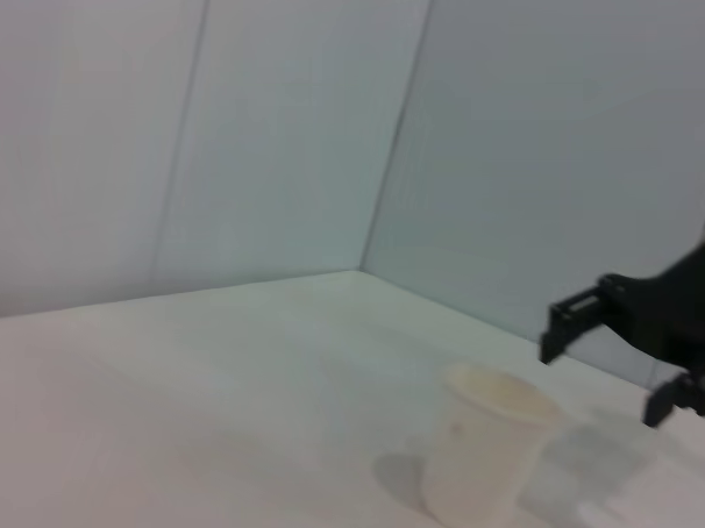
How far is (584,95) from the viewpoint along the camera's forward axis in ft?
2.69

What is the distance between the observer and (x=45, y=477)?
0.34 m

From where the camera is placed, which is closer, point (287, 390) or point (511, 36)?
point (287, 390)

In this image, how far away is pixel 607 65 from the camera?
805 mm

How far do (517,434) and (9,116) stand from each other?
0.37 meters

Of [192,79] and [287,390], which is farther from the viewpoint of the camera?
[192,79]

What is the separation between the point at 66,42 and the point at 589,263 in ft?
2.00

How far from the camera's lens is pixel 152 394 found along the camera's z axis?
0.45m

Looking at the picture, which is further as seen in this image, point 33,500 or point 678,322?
point 678,322

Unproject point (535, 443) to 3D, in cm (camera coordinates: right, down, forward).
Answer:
(10.2, 10.0, 39.6)

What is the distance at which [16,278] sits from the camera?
516mm

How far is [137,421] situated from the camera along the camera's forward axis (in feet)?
1.37

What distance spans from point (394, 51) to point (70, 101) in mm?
456

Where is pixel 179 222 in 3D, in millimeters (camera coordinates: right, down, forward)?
(-156, -37, 641)

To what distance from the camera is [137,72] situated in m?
0.54

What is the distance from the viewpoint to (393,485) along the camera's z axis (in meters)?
0.44

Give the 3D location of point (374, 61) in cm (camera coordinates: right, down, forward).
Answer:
(2.5, -23.4, 82.1)

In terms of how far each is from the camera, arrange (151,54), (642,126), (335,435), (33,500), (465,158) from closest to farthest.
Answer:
(33,500) < (335,435) < (151,54) < (642,126) < (465,158)

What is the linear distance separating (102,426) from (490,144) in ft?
2.02

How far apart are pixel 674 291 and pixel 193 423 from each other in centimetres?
32.3

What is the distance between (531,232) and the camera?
0.86m

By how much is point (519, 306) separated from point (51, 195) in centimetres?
57.2

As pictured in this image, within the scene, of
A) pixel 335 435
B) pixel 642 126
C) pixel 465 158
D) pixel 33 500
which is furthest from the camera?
pixel 465 158
